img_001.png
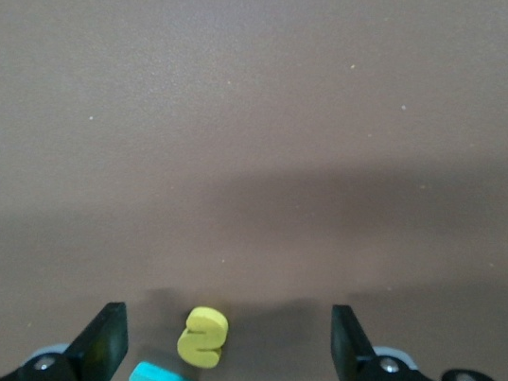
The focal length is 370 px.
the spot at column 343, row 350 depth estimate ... 13 centimetres
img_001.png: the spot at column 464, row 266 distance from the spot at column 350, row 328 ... 6 centimetres
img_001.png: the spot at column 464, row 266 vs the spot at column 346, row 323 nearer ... the spot at column 346, row 323
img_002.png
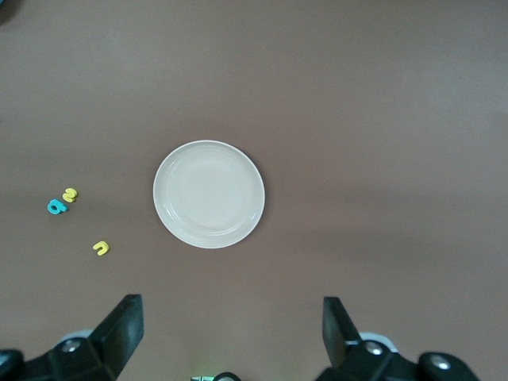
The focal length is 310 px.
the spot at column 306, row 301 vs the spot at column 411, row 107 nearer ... the spot at column 411, row 107
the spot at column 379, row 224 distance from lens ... 57 centimetres
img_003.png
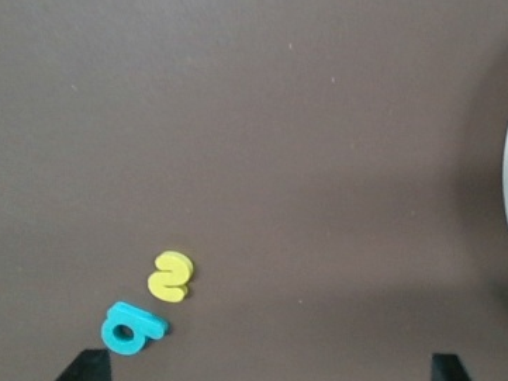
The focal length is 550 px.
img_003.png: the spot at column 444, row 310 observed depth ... 28 centimetres
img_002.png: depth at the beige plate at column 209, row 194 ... 56 centimetres
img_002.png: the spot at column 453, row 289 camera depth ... 60 centimetres
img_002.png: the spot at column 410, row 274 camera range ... 60 centimetres
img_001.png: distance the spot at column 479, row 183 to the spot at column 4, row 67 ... 21 centimetres
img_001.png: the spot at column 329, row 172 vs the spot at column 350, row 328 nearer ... the spot at column 350, row 328
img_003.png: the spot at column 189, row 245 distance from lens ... 30 centimetres
